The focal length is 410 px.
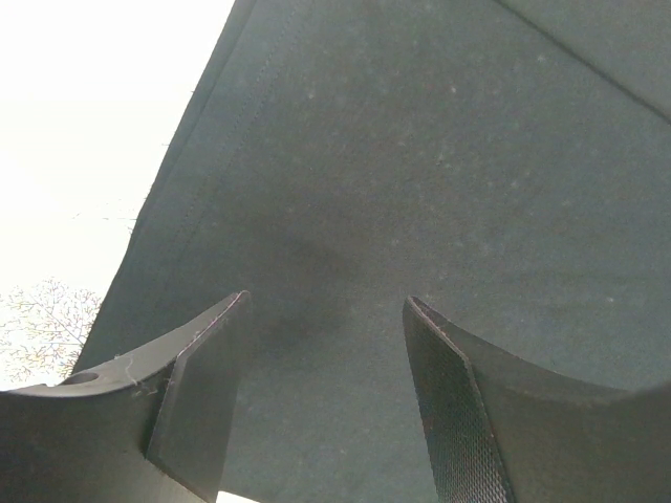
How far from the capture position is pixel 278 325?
0.19 metres

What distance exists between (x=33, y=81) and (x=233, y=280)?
0.353 ft

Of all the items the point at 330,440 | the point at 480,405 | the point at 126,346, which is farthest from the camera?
the point at 330,440

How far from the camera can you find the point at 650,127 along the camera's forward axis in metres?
0.19

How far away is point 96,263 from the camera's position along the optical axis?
0.17 m

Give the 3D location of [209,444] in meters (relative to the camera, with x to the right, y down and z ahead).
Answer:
(-0.030, 0.049, 0.105)

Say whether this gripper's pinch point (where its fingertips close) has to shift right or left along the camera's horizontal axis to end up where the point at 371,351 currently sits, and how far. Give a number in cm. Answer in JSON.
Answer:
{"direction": "right", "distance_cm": 2.3}

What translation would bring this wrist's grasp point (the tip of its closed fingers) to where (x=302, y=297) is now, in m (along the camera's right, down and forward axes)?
(-0.010, 0.001, 0.042)

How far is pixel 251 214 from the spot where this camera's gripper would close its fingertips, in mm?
55

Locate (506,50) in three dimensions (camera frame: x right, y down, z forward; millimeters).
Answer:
(76, -87, 173)

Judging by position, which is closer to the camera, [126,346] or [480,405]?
[480,405]

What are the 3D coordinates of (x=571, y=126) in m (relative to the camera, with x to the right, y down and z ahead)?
(0.111, -0.059, 0.185)

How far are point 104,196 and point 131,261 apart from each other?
0.03m

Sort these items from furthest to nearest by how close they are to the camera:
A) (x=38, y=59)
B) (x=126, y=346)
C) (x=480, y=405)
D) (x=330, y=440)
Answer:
1. (x=330, y=440)
2. (x=126, y=346)
3. (x=38, y=59)
4. (x=480, y=405)

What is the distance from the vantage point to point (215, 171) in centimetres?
17.0

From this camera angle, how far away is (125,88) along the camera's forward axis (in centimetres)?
15.8

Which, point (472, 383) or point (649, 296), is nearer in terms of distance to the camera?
point (472, 383)

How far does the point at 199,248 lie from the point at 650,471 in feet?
0.54

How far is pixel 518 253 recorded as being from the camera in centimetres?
20.0

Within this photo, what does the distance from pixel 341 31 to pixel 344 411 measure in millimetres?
177

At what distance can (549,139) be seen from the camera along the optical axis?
0.19 meters

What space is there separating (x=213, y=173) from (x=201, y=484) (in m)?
0.12

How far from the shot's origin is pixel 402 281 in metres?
0.20

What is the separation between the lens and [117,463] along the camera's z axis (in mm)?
62

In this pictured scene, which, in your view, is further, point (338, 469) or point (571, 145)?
point (338, 469)

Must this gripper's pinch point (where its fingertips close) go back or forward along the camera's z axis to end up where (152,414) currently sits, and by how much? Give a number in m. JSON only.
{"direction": "back", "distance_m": 0.077}

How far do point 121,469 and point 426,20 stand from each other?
179 millimetres
